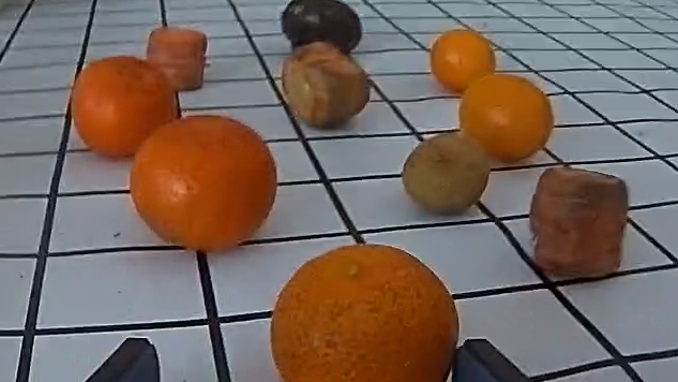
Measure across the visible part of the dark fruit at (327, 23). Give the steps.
Actual span ≈ 4.2 cm
Endpoints: (281, 19), (361, 26)
Span in the image = √((361 − 281)² + (26 − 19)²) = 80 px
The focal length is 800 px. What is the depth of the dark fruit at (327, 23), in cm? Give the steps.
Depth = focal length × actual span ÷ span in the image = 800 × 4.2 ÷ 80 = 42.0 cm
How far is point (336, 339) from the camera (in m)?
0.147
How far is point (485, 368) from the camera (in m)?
0.124
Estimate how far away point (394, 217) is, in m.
0.260
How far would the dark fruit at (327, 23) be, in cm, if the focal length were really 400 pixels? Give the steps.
Depth = focal length × actual span ÷ span in the image = 400 × 4.2 ÷ 80 = 21.0 cm
